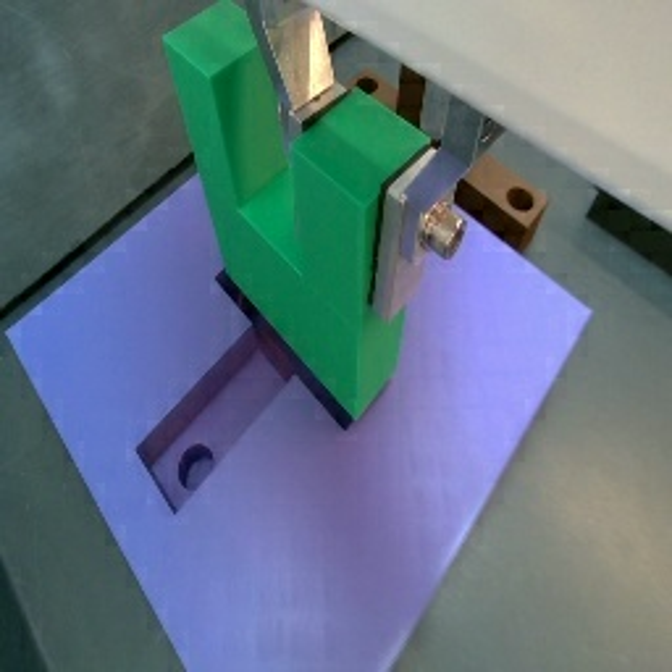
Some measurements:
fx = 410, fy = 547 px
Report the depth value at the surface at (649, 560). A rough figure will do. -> 22 centimeters
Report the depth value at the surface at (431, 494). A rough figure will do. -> 19 centimeters
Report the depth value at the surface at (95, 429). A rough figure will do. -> 20 centimeters
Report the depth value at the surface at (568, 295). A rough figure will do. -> 23 centimeters
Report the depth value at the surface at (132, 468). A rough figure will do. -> 19 centimeters
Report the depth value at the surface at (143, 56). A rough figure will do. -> 33 centimeters
